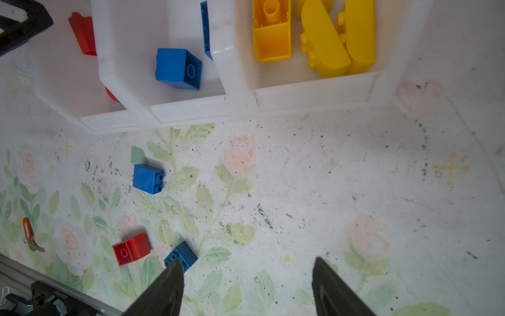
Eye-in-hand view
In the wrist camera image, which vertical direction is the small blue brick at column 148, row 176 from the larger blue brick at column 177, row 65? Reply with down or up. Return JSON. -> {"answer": "down"}
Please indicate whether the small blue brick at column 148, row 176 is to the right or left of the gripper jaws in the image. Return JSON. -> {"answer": "left"}
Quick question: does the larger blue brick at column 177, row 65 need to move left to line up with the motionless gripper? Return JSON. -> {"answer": false}
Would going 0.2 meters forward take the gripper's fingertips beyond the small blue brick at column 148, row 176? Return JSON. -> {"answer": true}
